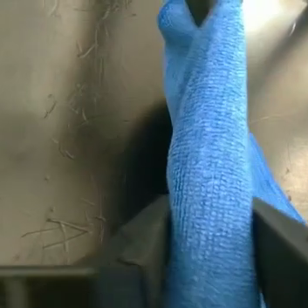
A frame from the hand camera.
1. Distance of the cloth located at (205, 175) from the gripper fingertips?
Distance is 2.7 centimeters.
